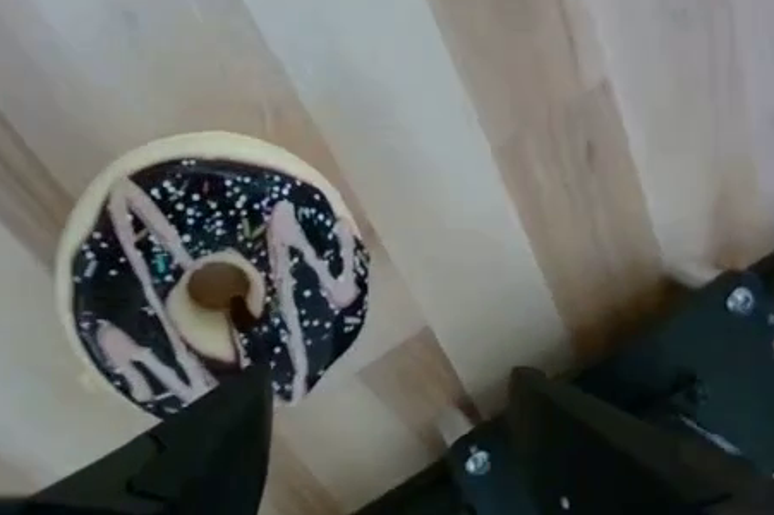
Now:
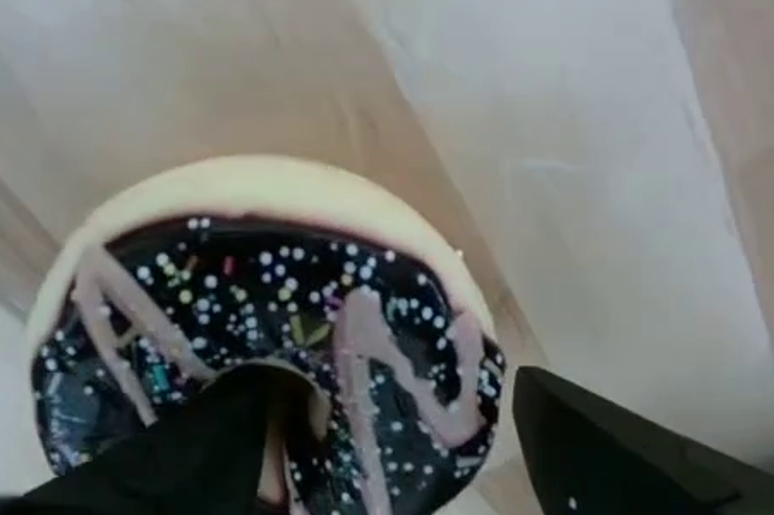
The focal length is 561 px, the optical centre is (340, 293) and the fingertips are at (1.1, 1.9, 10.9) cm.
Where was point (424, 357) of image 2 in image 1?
[321, 246]
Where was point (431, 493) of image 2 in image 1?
[330, 345]
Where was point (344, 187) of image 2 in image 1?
[267, 146]
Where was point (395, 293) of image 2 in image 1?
[302, 204]
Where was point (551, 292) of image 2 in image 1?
[399, 231]
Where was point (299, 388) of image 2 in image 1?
[240, 285]
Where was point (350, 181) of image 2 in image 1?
[269, 151]
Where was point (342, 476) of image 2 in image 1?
[274, 335]
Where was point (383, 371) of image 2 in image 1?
[297, 254]
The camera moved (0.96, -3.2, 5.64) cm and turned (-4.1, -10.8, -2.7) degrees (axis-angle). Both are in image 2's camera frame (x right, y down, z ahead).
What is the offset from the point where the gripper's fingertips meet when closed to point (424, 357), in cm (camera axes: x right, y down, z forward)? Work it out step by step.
Match in image 1: (321, 246)
Lens distortion: small
Without the rotation = (321, 246) rotated by (4.1, 10.8, 2.7) degrees = (431, 206)
Disparity in y = 206 - 357 = -151 px
Pixels from centre = 206 - 293 = -87 px
Depth = (focal length * move down - pixels from centre * move ahead) / disparity = (561 * (-3.2) - (-87) * 5.64) / (-151) = (-1795.2 - (-490.68)) / (-151) = -1304.52 / (-151) = 8.6 cm
Right of the camera = (x - centre x) * depth / focal length = (424 - 340) * 8.6 / 561 = 1.3 cm
Down from the camera = (y - centre y) * depth / focal length = (357 - 293) * 8.6 / 561 = 1.0 cm
Offset = (right, down, depth) - fingertips = (1.3, 1.0, 8.6) - (1.1, 1.9, 10.9) = (0.2, -0.9, -2.3) cm
If I closed now, would that point be between the fingertips? maybe
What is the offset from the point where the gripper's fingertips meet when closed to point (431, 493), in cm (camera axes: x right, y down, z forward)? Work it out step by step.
Match in image 1: (330, 345)
Lens distortion: small
Without the rotation = (330, 345) rotated by (4.1, 10.8, 2.7) degrees = (435, 307)
Disparity in y = 307 - 493 = -186 px
Pixels from centre = 307 - 293 = 14 px
Depth = (focal length * move down - pixels from centre * move ahead) / disparity = (561 * (-3.2) - 14 * 5.64) / (-186) = (-1795.2 - 78.96) / (-186) = -1874.16 / (-186) = 10.1 cm
Right of the camera = (x - centre x) * depth / focal length = (431 - 340) * 10.1 / 561 = 1.6 cm
Down from the camera = (y - centre y) * depth / focal length = (493 - 293) * 10.1 / 561 = 3.6 cm
Offset = (right, down, depth) - fingertips = (1.6, 3.6, 10.1) - (1.1, 1.9, 10.9) = (0.5, 1.7, -0.8) cm
If I closed now, would that point be between the fingertips? maybe
